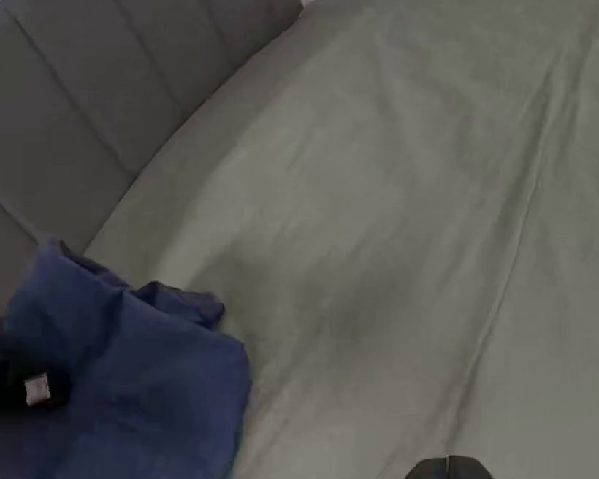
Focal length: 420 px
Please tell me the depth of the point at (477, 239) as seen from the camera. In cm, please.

Roughly 25.8 cm.

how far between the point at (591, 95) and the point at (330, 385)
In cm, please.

Close to 34.0 cm.

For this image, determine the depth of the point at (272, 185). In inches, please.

The point at (272, 185) sits about 16.4 in away.

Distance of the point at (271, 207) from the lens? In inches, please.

The camera is 15.4 in from the point at (271, 207).

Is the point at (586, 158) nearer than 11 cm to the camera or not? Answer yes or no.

no

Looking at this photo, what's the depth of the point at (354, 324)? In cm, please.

About 26.2 cm from the camera.

